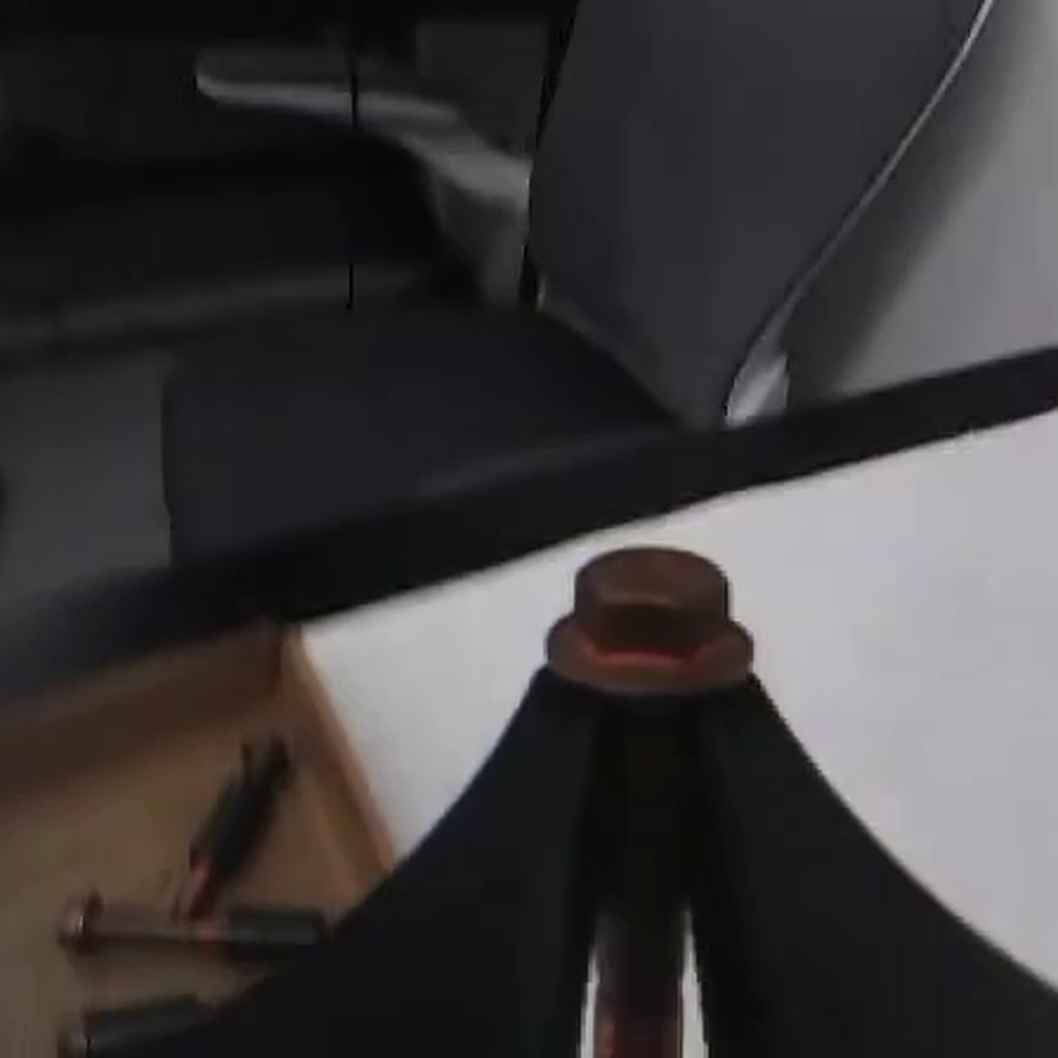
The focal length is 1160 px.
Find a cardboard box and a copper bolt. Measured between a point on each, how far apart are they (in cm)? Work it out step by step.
Cardboard box: at (62, 799), depth ≈ 46.6 cm
Copper bolt: at (650, 631), depth ≈ 10.4 cm
Difference across the image ≈ 26.0 cm
Depth difference = 46.6 - 10.4 = 36.2 cm
Total distance = √(difference across the image² + depth difference²) = √(26.0² + 36.2²) = 44.6 cm
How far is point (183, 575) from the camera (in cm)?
56.1
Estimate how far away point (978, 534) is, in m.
0.644
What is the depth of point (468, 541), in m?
0.599
